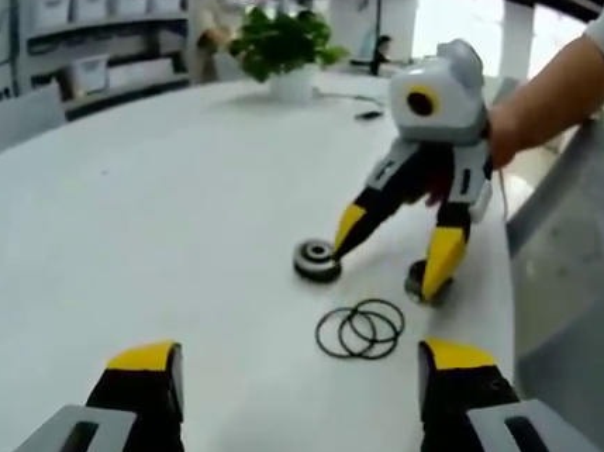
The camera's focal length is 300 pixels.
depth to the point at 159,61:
212.6 cm
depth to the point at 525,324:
22.9 cm
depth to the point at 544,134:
24.8 cm
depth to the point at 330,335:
20.9 cm
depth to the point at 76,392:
13.9 cm
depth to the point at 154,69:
211.6 cm
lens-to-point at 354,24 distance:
407.4 cm
